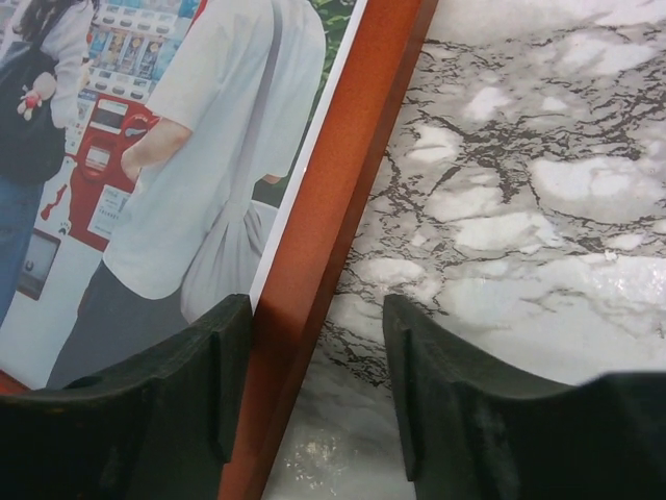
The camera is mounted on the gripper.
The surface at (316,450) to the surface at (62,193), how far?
Approximately 17.1 cm
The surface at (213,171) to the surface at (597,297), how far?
Approximately 15.3 cm
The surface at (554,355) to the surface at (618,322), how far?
Approximately 2.3 cm
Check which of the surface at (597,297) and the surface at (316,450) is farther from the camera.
The surface at (316,450)
